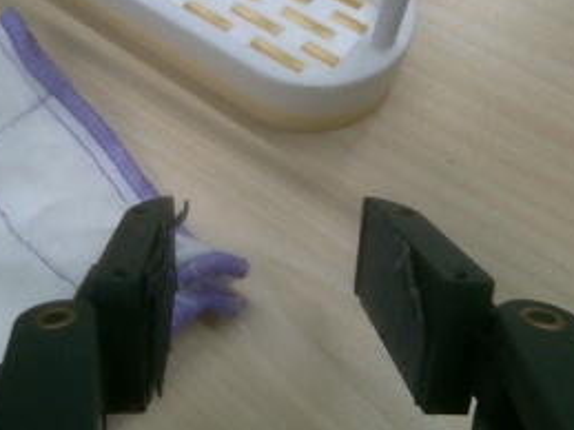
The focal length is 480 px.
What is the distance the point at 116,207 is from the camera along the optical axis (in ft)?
0.506

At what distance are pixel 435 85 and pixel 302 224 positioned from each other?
7.4 cm

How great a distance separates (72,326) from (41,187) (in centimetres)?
11.3

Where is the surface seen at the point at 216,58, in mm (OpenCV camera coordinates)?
(-24, -52, 157)

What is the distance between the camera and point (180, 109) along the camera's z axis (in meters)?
0.171

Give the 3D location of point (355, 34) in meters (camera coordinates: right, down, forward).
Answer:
(0.024, -0.064, 0.172)

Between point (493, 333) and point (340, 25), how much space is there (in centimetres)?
13.1

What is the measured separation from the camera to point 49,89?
0.557ft

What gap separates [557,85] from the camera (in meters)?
0.183

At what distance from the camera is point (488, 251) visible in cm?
15.7

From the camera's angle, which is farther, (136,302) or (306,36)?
(306,36)

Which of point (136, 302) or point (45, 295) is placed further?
point (45, 295)

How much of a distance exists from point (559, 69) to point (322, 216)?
105 mm

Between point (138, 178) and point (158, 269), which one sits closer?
point (158, 269)

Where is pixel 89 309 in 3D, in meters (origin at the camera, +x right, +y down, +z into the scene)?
(-0.028, 0.013, 0.065)

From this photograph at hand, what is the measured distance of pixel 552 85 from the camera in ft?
0.601

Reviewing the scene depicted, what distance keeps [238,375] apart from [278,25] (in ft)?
0.392

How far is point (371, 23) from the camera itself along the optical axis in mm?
174

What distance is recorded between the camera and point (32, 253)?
147mm

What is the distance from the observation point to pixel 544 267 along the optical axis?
0.512ft

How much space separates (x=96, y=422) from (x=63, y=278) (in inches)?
4.25

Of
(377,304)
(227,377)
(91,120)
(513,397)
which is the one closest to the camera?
(513,397)

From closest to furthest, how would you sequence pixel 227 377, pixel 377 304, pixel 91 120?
pixel 377 304, pixel 227 377, pixel 91 120
